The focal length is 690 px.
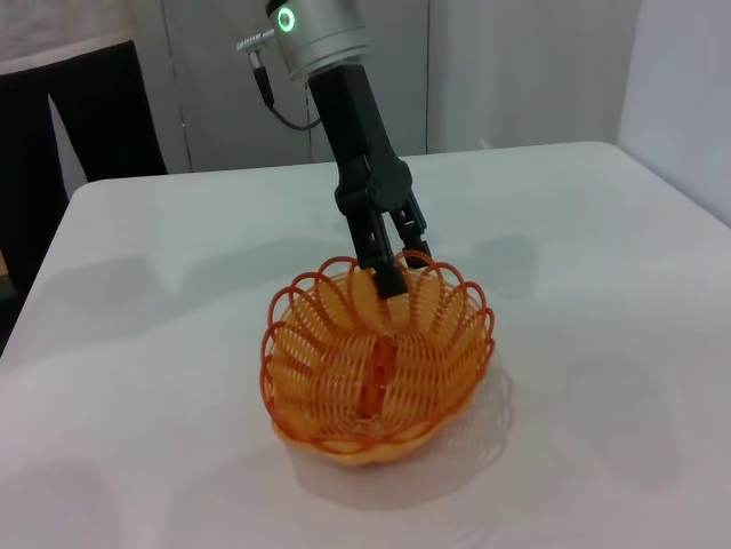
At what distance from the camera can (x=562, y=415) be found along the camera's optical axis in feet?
1.41

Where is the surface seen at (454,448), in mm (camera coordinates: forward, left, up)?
(403, -47, -100)

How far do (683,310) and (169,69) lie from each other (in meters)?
1.02

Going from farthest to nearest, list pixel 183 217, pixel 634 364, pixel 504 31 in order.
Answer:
pixel 504 31
pixel 183 217
pixel 634 364

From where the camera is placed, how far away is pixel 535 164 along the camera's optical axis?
2.547ft

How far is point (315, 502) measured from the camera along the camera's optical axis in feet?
1.21

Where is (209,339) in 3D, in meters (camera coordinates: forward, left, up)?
(0.490, 0.116, -0.044)

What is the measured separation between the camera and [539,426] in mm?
420

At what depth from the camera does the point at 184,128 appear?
130.8cm

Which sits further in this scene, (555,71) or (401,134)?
(401,134)

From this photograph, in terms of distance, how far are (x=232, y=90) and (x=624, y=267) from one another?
90.5cm

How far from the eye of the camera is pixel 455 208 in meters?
0.68

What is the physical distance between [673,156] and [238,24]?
799mm

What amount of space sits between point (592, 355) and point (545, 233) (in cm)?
18.0

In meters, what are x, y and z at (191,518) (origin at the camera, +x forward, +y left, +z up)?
(0.359, 0.093, -0.125)

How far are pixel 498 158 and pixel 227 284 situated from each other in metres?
0.38

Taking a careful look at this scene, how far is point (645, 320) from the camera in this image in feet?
1.70

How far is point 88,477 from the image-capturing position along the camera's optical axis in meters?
0.38

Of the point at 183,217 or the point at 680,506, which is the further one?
the point at 183,217

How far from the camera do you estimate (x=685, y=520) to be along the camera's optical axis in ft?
1.19

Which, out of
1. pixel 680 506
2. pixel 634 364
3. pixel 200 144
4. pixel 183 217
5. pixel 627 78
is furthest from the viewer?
pixel 200 144

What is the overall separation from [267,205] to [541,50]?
1.657 feet

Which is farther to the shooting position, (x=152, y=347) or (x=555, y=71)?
(x=555, y=71)
